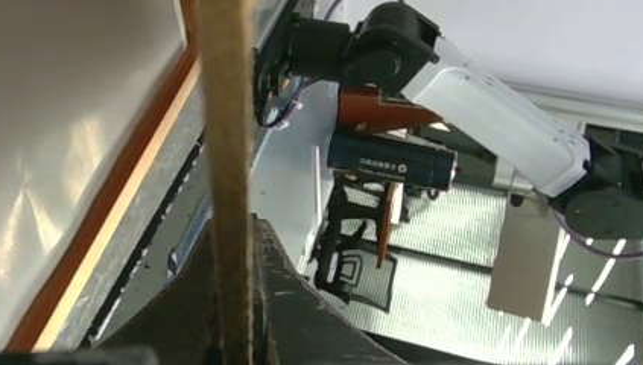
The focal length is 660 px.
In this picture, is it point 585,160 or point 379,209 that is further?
point 379,209

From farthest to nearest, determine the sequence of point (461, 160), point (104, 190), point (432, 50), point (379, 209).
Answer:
point (379, 209) > point (461, 160) > point (432, 50) > point (104, 190)

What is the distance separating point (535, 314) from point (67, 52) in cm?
99.4

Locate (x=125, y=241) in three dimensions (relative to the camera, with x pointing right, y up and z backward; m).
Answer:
(-0.128, -0.038, -0.419)

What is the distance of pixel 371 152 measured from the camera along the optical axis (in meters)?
1.115

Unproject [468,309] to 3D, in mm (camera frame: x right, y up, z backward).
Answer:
(889, -775, -4216)

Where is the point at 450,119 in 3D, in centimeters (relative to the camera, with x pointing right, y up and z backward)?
(12.7, 6.4, -67.7)

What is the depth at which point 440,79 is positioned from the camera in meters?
0.648

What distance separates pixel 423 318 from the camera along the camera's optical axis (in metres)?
4.255

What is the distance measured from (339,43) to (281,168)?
0.678 ft

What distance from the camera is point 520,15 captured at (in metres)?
0.949

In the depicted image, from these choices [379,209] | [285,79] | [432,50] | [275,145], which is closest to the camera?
[432,50]

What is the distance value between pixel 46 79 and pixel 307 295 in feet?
0.787

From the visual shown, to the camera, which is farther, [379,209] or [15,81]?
[379,209]

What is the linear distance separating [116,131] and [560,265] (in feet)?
3.152

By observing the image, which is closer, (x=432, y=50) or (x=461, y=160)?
(x=432, y=50)

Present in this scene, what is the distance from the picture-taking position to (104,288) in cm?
40.2

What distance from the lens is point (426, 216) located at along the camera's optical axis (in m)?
4.211

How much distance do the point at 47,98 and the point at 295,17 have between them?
1.347 ft

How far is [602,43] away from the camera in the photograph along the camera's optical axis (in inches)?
37.23

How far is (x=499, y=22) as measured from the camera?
96.5 centimetres

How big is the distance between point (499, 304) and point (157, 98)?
94.5cm

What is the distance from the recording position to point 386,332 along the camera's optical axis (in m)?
4.301
